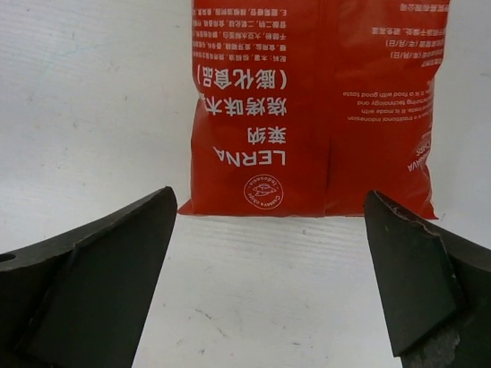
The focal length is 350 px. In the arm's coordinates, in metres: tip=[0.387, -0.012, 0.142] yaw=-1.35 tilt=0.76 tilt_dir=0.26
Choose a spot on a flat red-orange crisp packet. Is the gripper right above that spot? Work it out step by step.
Flat red-orange crisp packet: pixel (321, 72)
Spot straight below the gripper: (277, 171)
Offset right in the image ≈ 0.023 m
Offset up in the image ≈ 0.057 m
Image right, in the arm's axes = (cos(yaw), sin(yaw)) = (cos(-1.35), sin(-1.35)) = (0.219, -0.976)
Image up, in the arm's axes = (-sin(yaw), cos(yaw)) = (0.976, 0.219)
Move = offset right * image right + offset up * image up = 0.023 * (0.219, -0.976) + 0.057 * (0.976, 0.219) = (0.061, -0.010) m
Goal = tip + move = (0.387, -0.012) + (0.061, -0.010) = (0.448, -0.022) m
Length of the move = sqrt(0.061^2 + (-0.010)^2) = 0.062 m
Lined up (within 0.02 m)? 0.062 >= 0.02, so no
